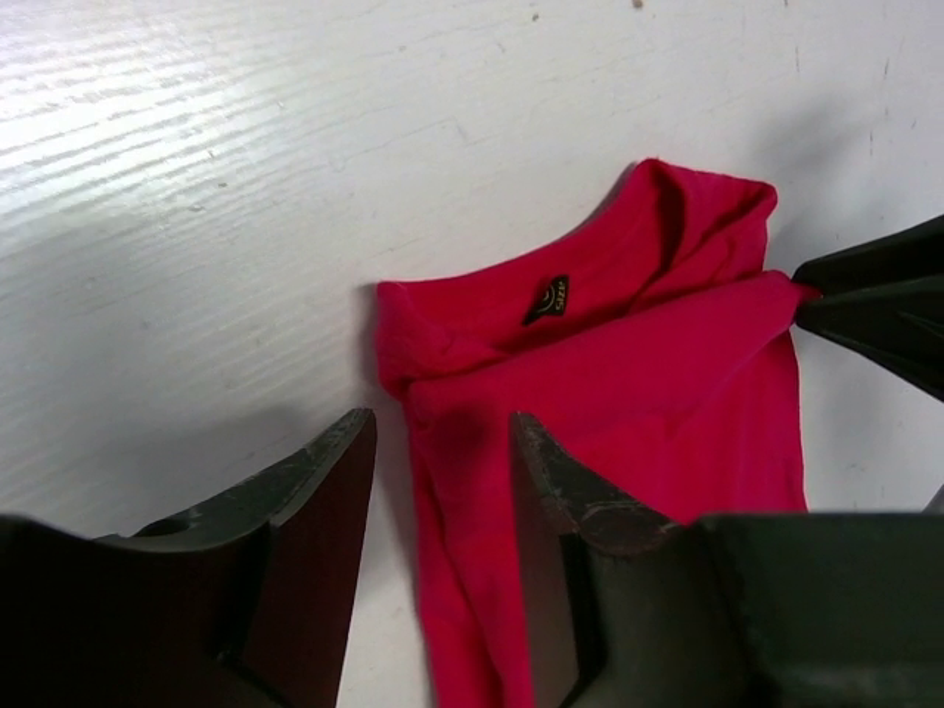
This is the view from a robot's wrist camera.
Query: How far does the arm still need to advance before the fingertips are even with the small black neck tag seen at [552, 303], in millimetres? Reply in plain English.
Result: Looking down the gripper's axis, the fingertips are behind the small black neck tag seen at [552, 303] by 70 millimetres.
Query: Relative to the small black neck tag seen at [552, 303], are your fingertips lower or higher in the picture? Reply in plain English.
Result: The fingertips are lower in the picture.
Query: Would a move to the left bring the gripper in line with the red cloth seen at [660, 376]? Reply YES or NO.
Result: NO
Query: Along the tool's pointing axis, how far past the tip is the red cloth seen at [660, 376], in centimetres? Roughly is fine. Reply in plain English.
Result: Only counting the approach direction, the red cloth seen at [660, 376] is forward of the fingertip plane by 5 centimetres.
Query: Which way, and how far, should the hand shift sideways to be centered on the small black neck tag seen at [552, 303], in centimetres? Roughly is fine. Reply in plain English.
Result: In the left-right direction, the small black neck tag seen at [552, 303] is displaced from the claw by 4 centimetres to the right.
